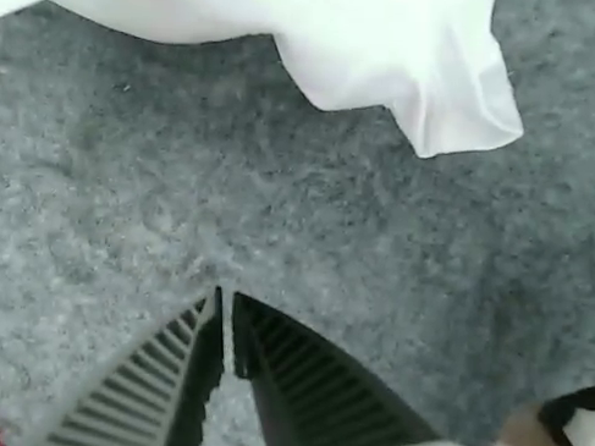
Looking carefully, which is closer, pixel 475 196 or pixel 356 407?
pixel 356 407

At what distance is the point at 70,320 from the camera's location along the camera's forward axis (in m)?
0.17

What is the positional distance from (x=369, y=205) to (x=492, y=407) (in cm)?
8.2

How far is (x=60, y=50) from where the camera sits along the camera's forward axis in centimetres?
13.9

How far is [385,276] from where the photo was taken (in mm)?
170

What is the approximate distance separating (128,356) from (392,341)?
100mm

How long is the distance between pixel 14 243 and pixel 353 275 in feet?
0.33

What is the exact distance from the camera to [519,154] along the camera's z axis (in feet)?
0.51

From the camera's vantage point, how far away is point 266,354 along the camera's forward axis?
10.5cm

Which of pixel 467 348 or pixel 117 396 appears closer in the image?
pixel 117 396

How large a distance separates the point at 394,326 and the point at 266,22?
0.10m

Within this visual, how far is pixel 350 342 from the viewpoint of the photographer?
17.9 centimetres

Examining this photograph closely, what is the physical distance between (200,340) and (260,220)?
57 millimetres

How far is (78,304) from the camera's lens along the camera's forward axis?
0.17m

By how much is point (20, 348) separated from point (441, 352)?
135mm

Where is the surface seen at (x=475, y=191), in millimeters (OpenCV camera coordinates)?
(50, -9, 160)

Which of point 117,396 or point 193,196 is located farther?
point 193,196

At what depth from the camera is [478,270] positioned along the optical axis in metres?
0.17

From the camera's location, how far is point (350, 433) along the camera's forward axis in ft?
0.28

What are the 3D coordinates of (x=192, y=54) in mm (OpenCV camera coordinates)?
(-27, -44, 142)

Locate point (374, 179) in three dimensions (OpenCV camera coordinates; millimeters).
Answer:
(22, -12, 158)
